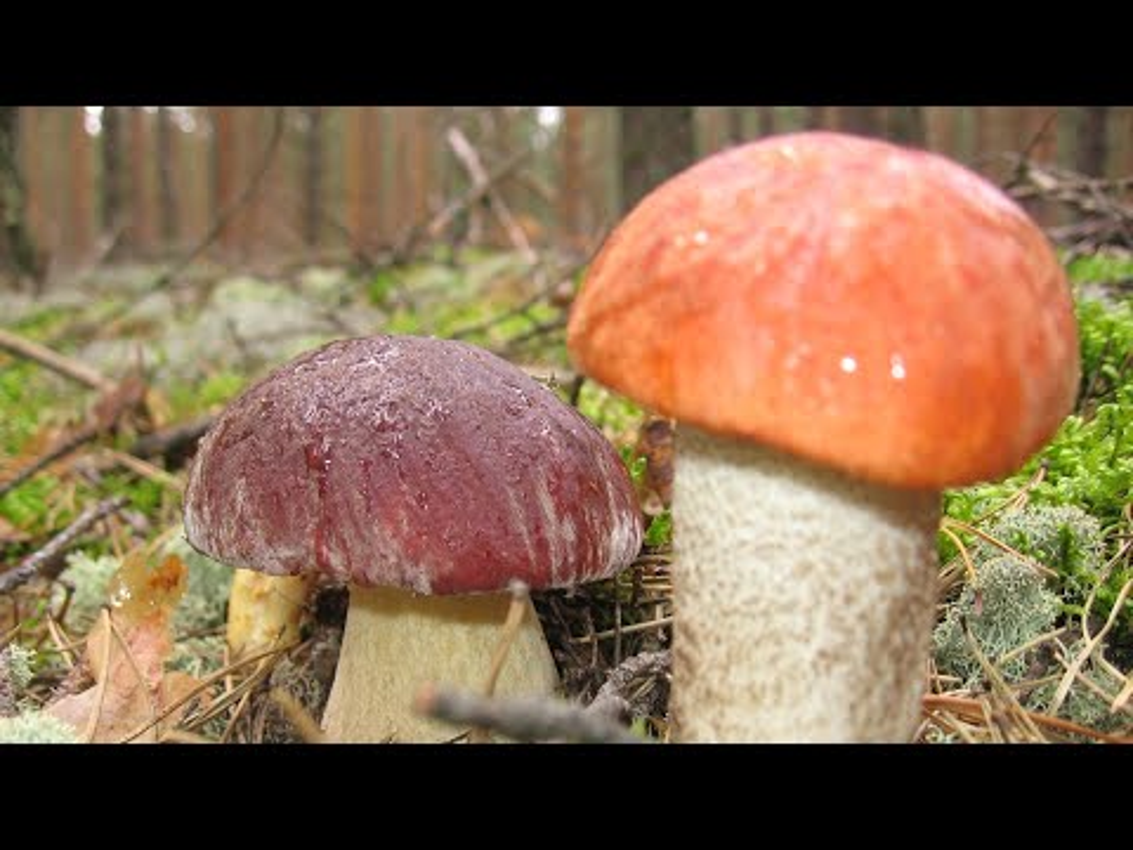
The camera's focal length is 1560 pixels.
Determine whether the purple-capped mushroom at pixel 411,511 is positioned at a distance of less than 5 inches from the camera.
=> no
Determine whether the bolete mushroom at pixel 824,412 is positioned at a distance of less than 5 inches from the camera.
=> no
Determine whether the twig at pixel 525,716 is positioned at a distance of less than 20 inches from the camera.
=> yes
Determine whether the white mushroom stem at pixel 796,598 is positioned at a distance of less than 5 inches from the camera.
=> no
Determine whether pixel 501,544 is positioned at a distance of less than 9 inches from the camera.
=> no
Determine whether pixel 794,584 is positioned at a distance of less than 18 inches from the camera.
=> yes
